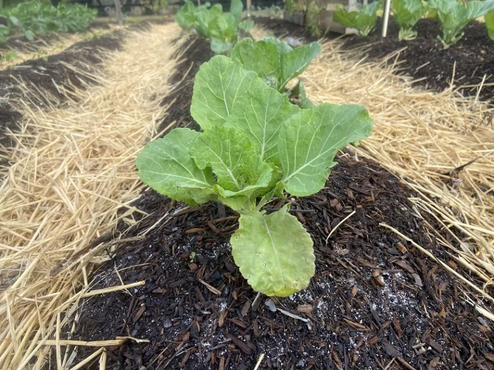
How much distance separates the camera from the plant crown at pixel x=254, y=165?
53.3 cm

Tell me the distance between the green leaf at pixel x=318, y=143 and the plant crown at pixel x=254, y=165.
9.0 cm

Which is farther from the spot the photo was taken from, point x=321, y=228 or point x=247, y=236?
Point x=321, y=228

How far does the yellowing lower leaf at pixel x=273, y=252 lie from the point of view of this shot?
48.6 cm

Along the viewing direction, how far away is the green leaf at pixel x=318, y=143?
52.6 cm

Is point x=453, y=315 nearer than 70 cm to the camera or not? Write 1 for yes and 0 for no.
1

